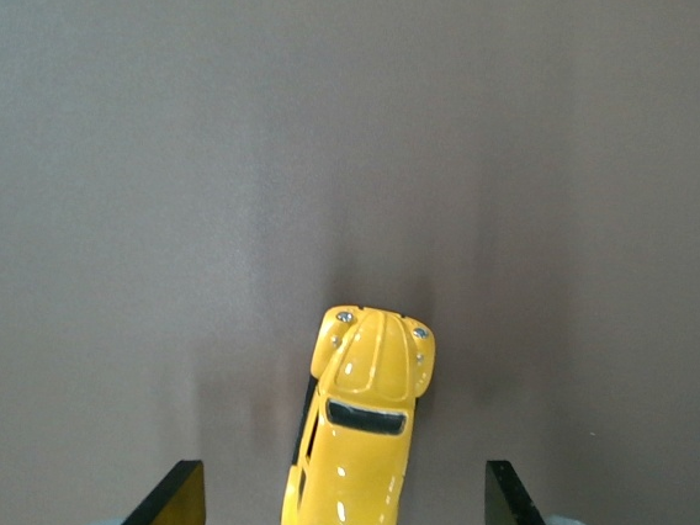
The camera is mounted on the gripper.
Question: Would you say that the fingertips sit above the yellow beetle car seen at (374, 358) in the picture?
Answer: no

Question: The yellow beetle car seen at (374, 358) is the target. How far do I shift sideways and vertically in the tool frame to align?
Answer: 10 mm right / 36 mm up

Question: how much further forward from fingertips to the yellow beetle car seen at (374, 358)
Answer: 12 mm

